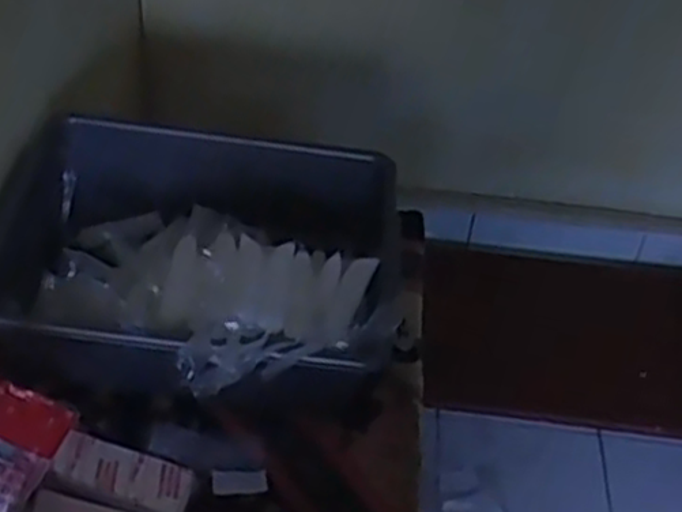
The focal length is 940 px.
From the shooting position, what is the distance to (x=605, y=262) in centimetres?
164.8

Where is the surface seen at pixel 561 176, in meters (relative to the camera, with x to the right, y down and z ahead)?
(0.359, -0.130, 1.546)

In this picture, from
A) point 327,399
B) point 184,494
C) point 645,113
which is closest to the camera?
point 184,494

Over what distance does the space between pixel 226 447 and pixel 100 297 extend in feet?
0.59

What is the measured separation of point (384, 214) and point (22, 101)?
16.48 inches

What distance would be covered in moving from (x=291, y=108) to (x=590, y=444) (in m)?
0.78

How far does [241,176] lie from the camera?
1.03 m

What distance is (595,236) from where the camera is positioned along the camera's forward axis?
5.309 ft

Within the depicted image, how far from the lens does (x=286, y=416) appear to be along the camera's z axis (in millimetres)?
896

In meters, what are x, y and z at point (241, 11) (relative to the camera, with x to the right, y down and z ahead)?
(-0.156, -0.383, 1.470)

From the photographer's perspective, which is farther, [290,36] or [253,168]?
[290,36]

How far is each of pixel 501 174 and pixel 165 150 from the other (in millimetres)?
740

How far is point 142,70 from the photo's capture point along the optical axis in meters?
1.63

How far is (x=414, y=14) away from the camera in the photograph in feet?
4.19

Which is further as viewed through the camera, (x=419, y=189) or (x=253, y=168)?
(x=419, y=189)

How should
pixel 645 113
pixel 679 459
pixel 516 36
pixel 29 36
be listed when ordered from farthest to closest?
pixel 679 459 > pixel 645 113 > pixel 516 36 > pixel 29 36

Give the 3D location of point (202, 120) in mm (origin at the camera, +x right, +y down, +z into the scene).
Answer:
(-258, -251, 1740)

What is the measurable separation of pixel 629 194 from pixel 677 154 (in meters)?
0.11

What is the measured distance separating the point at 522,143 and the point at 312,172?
572 millimetres

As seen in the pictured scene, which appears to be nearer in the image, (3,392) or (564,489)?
(3,392)

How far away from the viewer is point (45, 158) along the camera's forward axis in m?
1.01

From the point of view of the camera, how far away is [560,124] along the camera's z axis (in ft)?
4.65

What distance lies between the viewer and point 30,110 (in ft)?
3.42
